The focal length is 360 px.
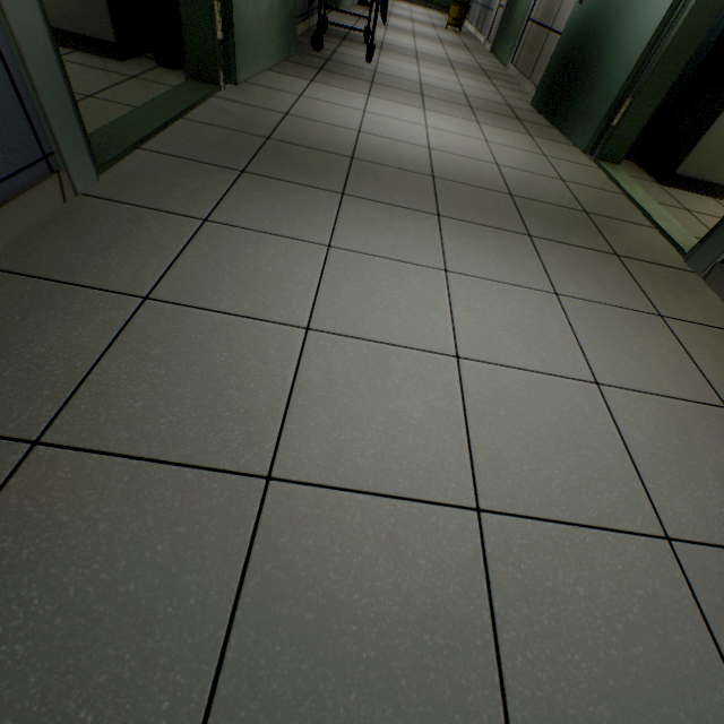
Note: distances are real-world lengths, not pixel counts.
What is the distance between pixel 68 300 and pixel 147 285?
8.2 inches

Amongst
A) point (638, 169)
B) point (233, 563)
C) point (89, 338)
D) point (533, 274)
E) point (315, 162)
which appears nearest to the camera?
point (233, 563)

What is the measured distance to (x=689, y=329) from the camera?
1591 mm

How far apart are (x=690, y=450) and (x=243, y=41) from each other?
11.0 ft

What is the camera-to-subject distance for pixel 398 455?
0.92m

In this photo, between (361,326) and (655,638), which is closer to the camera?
(655,638)

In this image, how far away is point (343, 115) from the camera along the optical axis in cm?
265

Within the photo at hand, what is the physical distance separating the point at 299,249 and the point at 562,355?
107 cm

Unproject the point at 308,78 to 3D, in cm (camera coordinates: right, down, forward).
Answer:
(-47, -247, 316)

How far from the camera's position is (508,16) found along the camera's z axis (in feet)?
20.1

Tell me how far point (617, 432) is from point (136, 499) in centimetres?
130

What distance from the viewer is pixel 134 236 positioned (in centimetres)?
130

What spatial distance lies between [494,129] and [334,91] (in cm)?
144

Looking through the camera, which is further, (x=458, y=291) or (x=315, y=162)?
(x=315, y=162)

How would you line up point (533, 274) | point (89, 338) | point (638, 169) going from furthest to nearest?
1. point (638, 169)
2. point (533, 274)
3. point (89, 338)

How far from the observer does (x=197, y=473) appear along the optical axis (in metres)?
0.80

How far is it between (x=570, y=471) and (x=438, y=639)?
1.87ft

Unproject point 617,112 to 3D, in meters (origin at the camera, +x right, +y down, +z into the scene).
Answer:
(2.01, -1.97, 2.86)

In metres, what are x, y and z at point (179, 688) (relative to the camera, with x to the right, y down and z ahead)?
(-0.29, 0.52, 0.58)

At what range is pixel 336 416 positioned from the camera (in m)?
0.96

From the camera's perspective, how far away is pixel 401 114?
116 inches

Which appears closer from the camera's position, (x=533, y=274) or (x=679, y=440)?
(x=679, y=440)

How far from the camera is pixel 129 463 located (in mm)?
789
